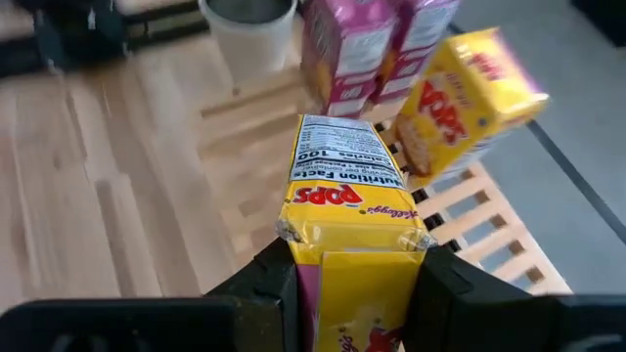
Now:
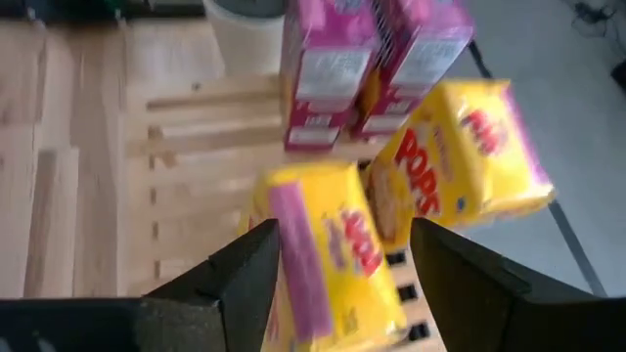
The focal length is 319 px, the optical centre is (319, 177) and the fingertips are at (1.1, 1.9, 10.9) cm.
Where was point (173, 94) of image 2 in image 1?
[218, 101]
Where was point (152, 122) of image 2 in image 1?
[210, 127]
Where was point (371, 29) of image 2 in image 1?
[388, 10]
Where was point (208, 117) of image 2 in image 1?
[253, 114]
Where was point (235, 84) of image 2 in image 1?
[265, 82]
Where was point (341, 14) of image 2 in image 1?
[364, 3]
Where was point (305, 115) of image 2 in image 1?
[341, 90]
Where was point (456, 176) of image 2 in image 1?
[473, 103]
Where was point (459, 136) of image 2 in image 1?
[469, 72]
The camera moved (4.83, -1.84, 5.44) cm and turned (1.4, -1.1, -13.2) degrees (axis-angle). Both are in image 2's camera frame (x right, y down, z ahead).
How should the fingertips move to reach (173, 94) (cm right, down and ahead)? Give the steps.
Same point in image 1: (218, 101)
Lens distortion: small
Corrected for the turn = (218, 101) rotated by (-1.4, 1.1, 13.2) degrees = (244, 89)
Shift in x = 244 − 173 = 71 px
Pixels from centre = 244 − 319 = -75 px
Depth = (focal length × move right − pixels from centre × move ahead) ÷ shift = (319 × 4.83 − (-75) × 5.44) ÷ 71 = (1540.77 − (-408)) ÷ 71 = 1948.77 ÷ 71 = 27.4 cm
Right of the camera = (x − centre x) × depth ÷ focal length = (173 − 319) × 27.4 ÷ 319 = -12.5 cm
Down from the camera = (y − centre y) × depth ÷ focal length = (94 − 177) × 27.4 ÷ 319 = -7.1 cm
From the fingertips = (right, down, depth) − fingertips = (-12.5, -7.1, 27.4) − (1.1, 1.9, 10.9) = (-13.6, -9.0, 16.5) cm
Would closing now pinch that exact spot? no
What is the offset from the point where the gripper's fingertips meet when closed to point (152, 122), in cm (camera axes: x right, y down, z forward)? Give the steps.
Same point in image 1: (210, 127)
Lens distortion: small
Corrected for the turn = (210, 127) rotated by (-1.4, 1.1, 13.2) degrees = (230, 113)
Shift in x = 230 − 152 = 78 px
Pixels from centre = 230 − 319 = -89 px
Depth = (focal length × move right − pixels from centre × move ahead) ÷ shift = (319 × 4.83 − (-89) × 5.44) ÷ 78 = (1540.77 − (-484.16)) ÷ 78 = 2024.93 ÷ 78 = 26.0 cm
Right of the camera = (x − centre x) × depth ÷ focal length = (152 − 319) × 26.0 ÷ 319 = -13.6 cm
Down from the camera = (y − centre y) × depth ÷ focal length = (122 − 177) × 26.0 ÷ 319 = -4.5 cm
From the fingertips = (right, down, depth) − fingertips = (-13.6, -4.5, 26.0) − (1.1, 1.9, 10.9) = (-14.7, -6.4, 15.1) cm
Would closing now pinch that exact spot? no
